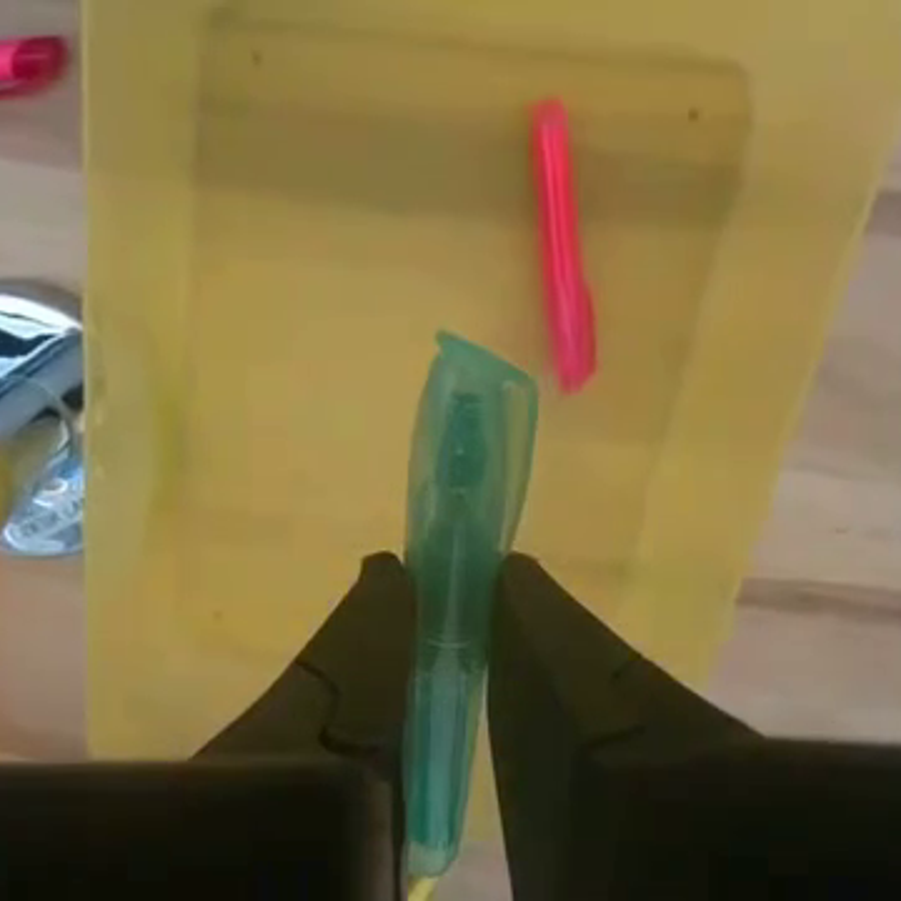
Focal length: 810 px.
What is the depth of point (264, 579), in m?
0.311
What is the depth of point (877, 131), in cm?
23.7
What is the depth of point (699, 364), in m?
0.267
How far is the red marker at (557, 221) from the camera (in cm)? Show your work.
Actual size: about 9.1 cm
Opposite edges: (541, 102), (580, 390)
Apparent size = sqrt((580 - 541)^2 + (390 - 102)^2) = 291 px
Distance = focal length * actual size / apparent size = 810 * 9.1 / 291 = 25.3 cm
